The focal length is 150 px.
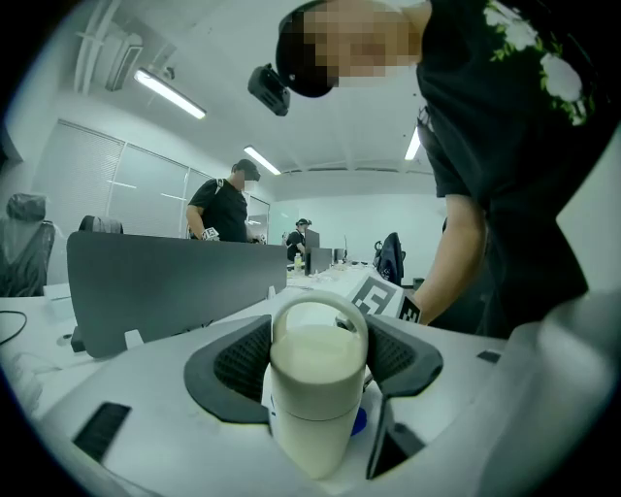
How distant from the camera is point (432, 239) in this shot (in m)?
3.199

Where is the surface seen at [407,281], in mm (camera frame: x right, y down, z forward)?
(2400, 895, 3360)

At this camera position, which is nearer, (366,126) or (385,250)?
(385,250)

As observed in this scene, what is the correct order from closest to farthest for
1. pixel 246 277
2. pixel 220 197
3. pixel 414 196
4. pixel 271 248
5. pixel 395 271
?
pixel 246 277, pixel 271 248, pixel 220 197, pixel 395 271, pixel 414 196

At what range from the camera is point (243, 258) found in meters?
0.498

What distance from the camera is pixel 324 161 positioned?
381.3 cm

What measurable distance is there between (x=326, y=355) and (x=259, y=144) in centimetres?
419.2

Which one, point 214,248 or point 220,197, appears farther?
point 220,197

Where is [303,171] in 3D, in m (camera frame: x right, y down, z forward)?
(-0.348, -2.405, 4.358)

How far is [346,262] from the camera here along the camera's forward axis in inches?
77.08

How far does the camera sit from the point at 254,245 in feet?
1.825

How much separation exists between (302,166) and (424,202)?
11.700 feet

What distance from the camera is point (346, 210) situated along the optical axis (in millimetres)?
3911

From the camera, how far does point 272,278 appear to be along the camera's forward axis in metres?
0.676

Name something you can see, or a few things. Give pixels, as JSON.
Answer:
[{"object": "container", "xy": [316, 388]}]

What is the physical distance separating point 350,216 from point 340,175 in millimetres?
1328

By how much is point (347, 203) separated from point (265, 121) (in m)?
2.792

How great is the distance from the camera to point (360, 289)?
194 millimetres
